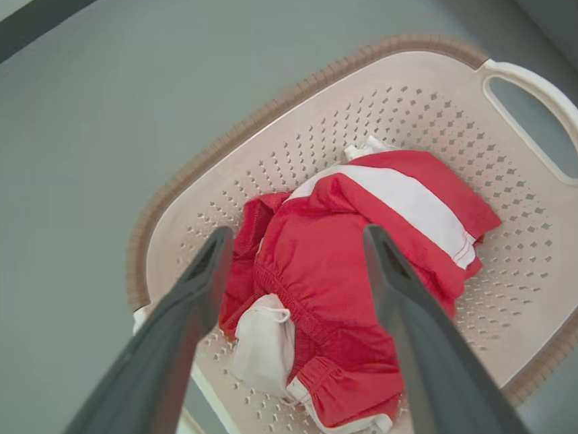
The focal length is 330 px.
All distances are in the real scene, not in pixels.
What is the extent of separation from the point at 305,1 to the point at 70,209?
36.5cm

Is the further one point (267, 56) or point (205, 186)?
point (267, 56)

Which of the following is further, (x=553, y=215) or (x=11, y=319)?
(x=11, y=319)

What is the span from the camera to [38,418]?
0.311m

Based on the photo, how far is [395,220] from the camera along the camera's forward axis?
26.9cm

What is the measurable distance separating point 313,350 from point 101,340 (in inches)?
8.63

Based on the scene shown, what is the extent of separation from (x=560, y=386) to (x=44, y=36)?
701 millimetres

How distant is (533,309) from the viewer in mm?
234

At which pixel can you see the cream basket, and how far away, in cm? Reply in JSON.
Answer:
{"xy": [422, 104], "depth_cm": 26.3}

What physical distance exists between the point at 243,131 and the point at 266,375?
0.185 meters

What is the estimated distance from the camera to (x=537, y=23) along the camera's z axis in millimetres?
345

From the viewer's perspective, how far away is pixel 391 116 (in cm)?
28.1

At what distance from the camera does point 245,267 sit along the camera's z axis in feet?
0.996

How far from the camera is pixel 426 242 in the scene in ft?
0.872

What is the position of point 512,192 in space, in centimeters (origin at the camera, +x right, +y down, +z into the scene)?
(18.1, -2.0, 25.8)

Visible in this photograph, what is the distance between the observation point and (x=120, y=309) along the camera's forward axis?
33.1 cm

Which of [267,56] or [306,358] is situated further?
[267,56]

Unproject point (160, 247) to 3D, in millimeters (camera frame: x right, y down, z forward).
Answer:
(-88, 21, 224)
